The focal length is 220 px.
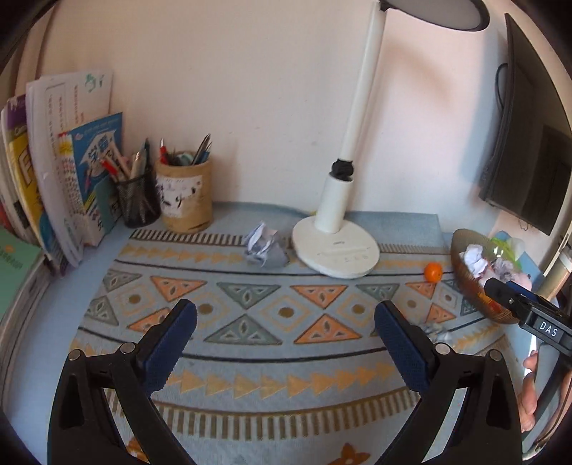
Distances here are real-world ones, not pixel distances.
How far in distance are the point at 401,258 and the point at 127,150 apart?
579 mm

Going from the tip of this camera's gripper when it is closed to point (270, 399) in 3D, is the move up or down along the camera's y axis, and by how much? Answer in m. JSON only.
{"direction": "down", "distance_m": 0.121}

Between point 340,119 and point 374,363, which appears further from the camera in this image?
point 340,119

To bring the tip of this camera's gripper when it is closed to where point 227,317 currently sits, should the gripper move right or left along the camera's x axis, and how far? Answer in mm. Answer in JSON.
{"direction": "left", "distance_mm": 66}

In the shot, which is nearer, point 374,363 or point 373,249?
point 374,363

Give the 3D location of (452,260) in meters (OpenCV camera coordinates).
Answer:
(0.331, 0.043, 0.337)

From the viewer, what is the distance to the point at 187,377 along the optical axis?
0.570 feet

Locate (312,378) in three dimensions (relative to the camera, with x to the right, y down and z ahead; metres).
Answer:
(0.030, 0.146, 0.196)

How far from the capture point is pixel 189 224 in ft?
1.120

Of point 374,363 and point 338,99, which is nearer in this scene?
point 374,363

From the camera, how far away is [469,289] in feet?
0.926

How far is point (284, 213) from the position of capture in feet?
1.449

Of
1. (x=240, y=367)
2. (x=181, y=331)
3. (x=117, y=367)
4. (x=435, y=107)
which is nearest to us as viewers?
(x=117, y=367)

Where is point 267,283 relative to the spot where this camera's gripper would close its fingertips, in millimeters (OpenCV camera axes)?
(-21, 26, 167)

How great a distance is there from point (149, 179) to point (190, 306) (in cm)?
33.7

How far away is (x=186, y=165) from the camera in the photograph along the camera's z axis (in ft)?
1.030

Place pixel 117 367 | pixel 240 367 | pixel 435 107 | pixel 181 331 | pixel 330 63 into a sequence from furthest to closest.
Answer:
pixel 435 107
pixel 330 63
pixel 240 367
pixel 181 331
pixel 117 367

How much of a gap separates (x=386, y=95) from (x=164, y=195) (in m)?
0.427

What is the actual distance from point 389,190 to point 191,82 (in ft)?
1.477

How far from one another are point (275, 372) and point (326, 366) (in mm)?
57

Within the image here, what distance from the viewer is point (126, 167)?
0.291 m

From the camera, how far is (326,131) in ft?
1.165

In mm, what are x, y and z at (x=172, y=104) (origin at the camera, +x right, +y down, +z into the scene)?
(-196, -235, 298)

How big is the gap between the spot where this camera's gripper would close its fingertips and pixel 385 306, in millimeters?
61

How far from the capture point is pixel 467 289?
0.289m

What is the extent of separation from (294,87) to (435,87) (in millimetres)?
301

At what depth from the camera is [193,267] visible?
298 millimetres
